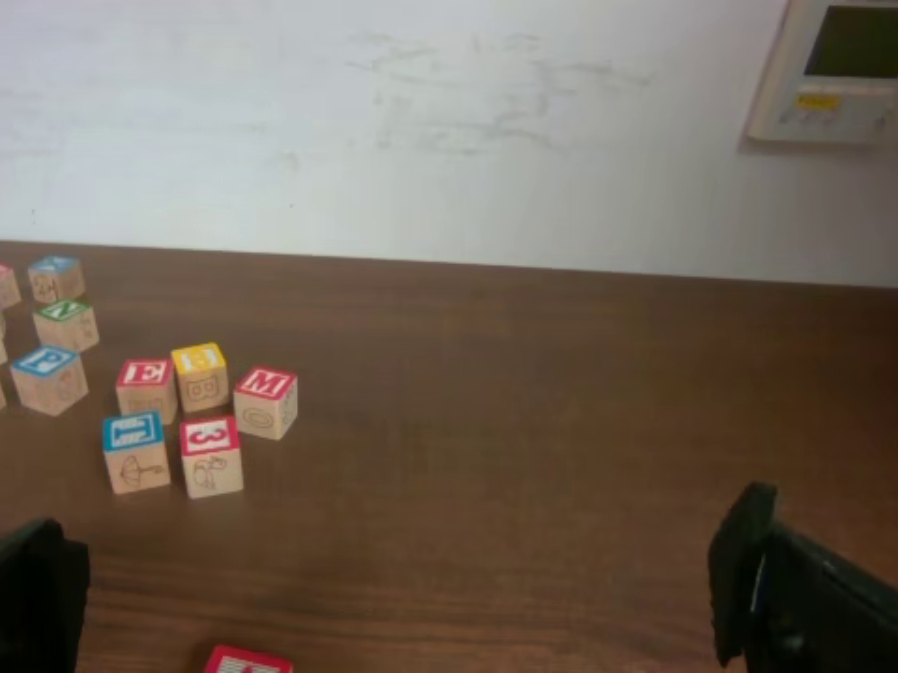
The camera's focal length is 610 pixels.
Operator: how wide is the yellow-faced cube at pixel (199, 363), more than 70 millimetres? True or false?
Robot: False.
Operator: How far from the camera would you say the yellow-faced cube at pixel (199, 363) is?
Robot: About 39.0 centimetres.
